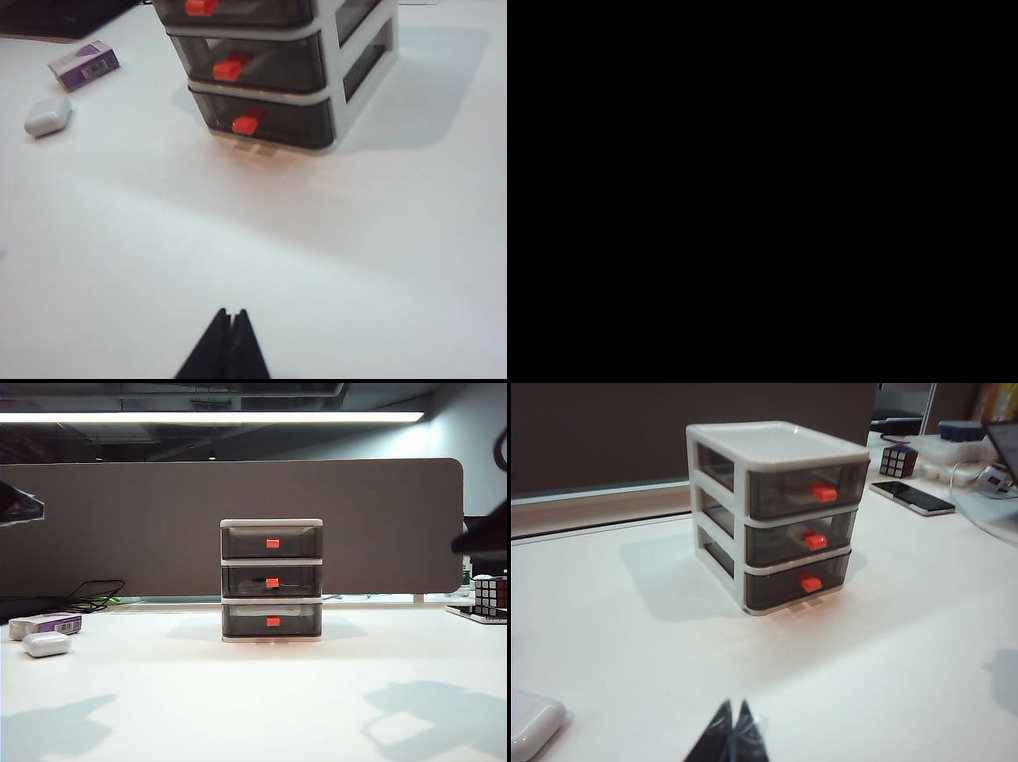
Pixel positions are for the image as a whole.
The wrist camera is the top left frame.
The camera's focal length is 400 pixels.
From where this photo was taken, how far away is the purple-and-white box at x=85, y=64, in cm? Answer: Around 50.5 cm
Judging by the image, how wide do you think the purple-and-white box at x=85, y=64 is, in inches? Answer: Around 1.8 in
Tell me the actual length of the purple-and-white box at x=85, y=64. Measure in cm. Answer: Around 7.7 cm
